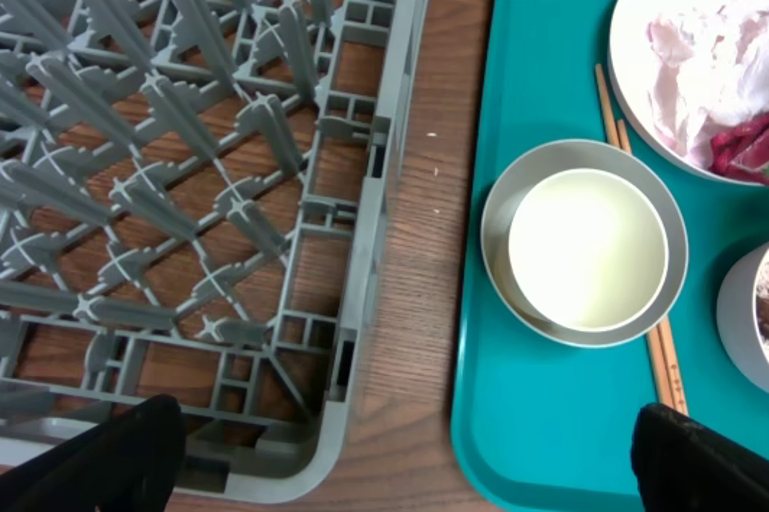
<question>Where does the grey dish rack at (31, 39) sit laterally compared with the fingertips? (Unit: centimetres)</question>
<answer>Left by 23.7 cm</answer>
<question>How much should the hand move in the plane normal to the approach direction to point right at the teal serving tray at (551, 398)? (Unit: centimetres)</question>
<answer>Right by 8.8 cm, down by 13.6 cm</answer>
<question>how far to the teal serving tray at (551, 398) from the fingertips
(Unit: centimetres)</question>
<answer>Roughly 22.3 cm</answer>
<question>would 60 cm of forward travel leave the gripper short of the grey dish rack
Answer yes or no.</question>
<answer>No</answer>
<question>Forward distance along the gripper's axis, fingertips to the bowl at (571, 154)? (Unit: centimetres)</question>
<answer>Roughly 20.4 cm</answer>
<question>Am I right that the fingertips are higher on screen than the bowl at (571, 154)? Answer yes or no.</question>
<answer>No</answer>
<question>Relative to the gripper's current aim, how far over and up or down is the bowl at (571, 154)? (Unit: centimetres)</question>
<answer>Right by 9.5 cm, up by 0.4 cm</answer>
